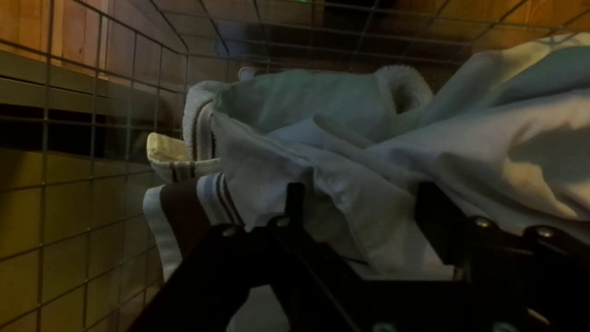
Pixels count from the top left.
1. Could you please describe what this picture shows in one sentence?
A dark gripper reaches over a heap of pale cloths, some with striped edges, inside a wire basket in a dimly lit room.
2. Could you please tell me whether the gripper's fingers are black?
Yes, they are black.
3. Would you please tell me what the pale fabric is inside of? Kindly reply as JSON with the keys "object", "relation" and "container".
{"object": "pale fabric", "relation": "in", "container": "wire basket"}
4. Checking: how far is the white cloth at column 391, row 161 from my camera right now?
6.2 in
